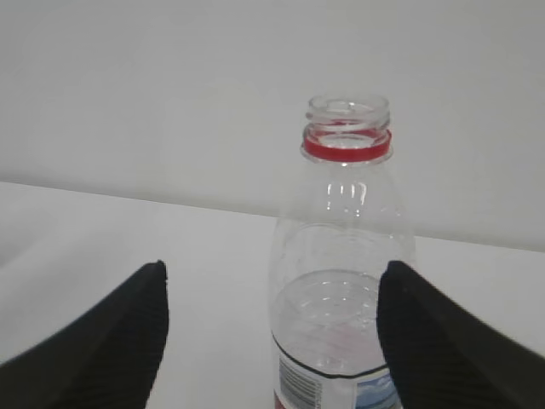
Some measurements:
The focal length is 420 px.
<question>Which one is more distant from the lens: pixel (418, 256) or pixel (235, 336)? Tell me briefly.</question>
<answer>Pixel (418, 256) is the farther one.</answer>
<question>Which one's further back, pixel (71, 20) or pixel (525, 101)? Tell me briefly.</question>
<answer>That would be pixel (71, 20).</answer>
<question>For this image, determine the depth of pixel (445, 157). Tell me briefly.</question>
<answer>I'd say 412 millimeters.</answer>
<question>How distant is pixel (445, 157) from pixel (418, 256)? Tell me briefly.</question>
<answer>Just about 103 millimeters.</answer>
